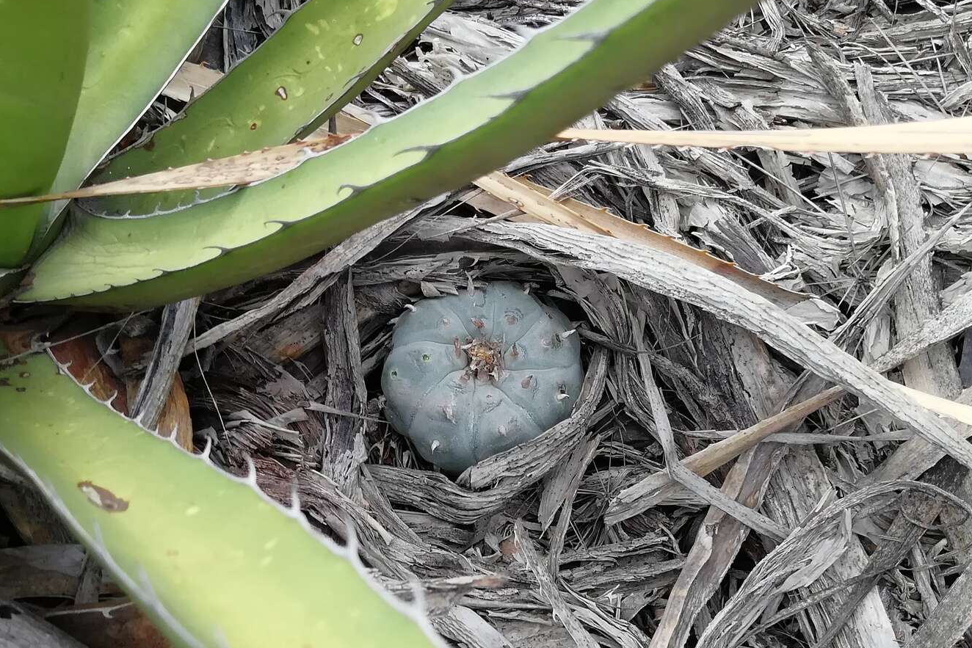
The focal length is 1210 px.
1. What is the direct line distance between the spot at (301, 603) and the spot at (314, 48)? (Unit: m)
Around 0.135 metres
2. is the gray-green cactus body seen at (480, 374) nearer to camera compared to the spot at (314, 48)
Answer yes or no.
No
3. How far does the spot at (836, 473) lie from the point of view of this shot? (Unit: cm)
Around 30.7 centimetres
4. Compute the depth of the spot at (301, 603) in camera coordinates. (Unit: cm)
Around 16.9 centimetres
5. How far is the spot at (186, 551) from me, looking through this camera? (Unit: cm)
Around 18.3 centimetres
